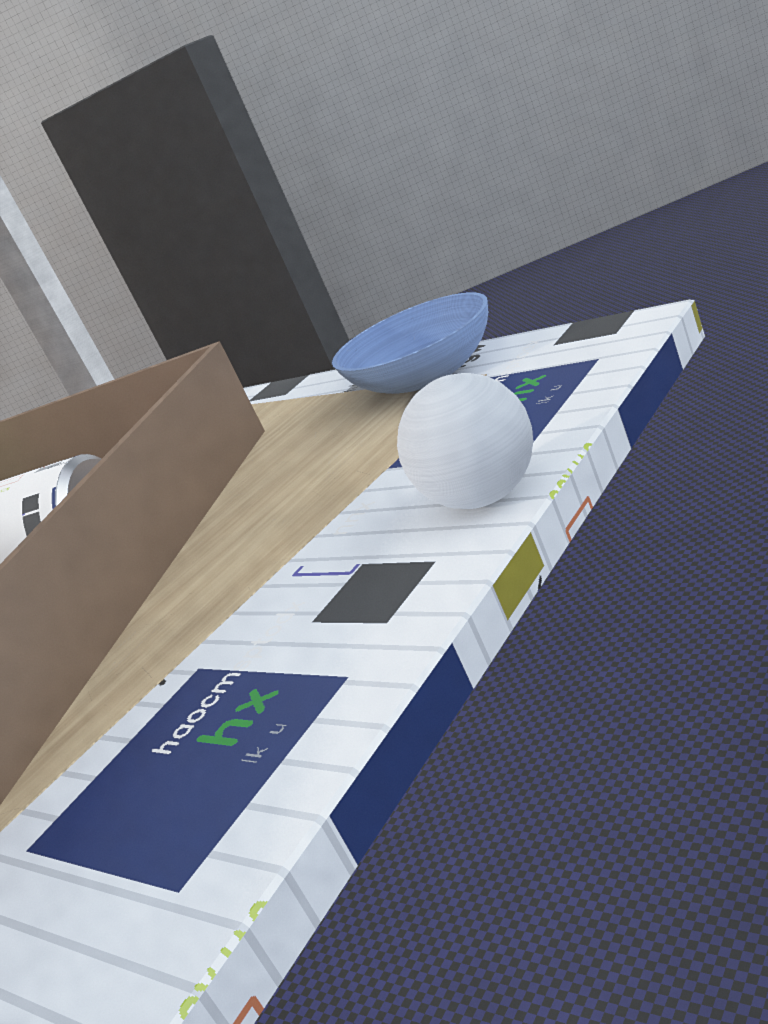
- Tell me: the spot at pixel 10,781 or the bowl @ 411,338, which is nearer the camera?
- the spot at pixel 10,781
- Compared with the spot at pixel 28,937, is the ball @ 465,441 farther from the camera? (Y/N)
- Y
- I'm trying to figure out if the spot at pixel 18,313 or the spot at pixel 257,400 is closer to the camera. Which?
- the spot at pixel 257,400
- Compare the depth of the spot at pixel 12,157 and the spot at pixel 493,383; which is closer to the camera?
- the spot at pixel 493,383
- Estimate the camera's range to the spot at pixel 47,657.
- around 49.4 centimetres
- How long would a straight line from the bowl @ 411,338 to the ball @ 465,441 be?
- around 30.5 centimetres
